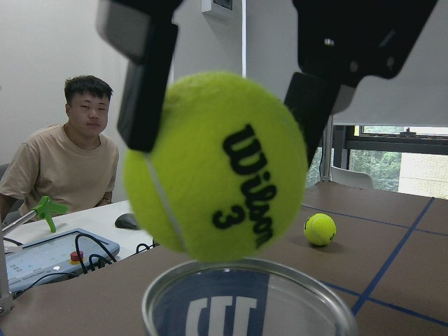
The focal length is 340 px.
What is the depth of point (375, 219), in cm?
95.8
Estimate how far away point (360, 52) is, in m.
0.212
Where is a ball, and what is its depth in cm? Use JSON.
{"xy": [215, 192], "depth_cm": 15.9}
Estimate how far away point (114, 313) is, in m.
0.493
